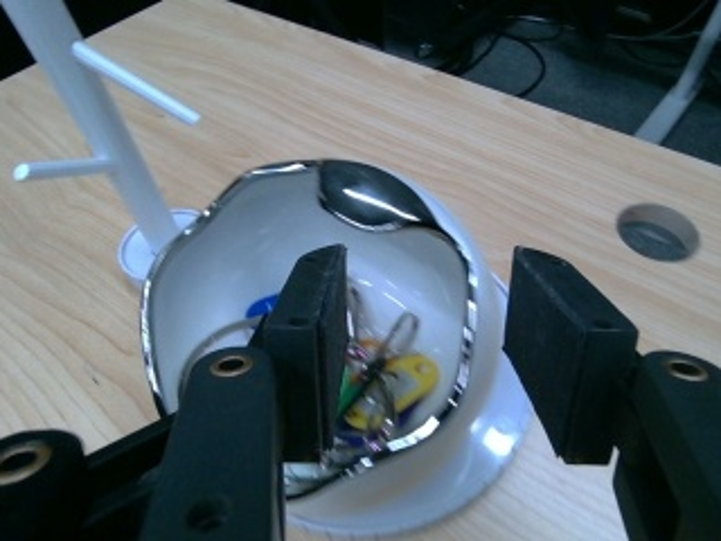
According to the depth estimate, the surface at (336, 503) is 15.6 cm from the camera.
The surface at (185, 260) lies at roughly 20.4 cm from the camera.
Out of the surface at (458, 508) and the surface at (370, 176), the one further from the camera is the surface at (458, 508).
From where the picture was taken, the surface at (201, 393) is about 6.5 cm away.
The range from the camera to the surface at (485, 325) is 15.7 cm.
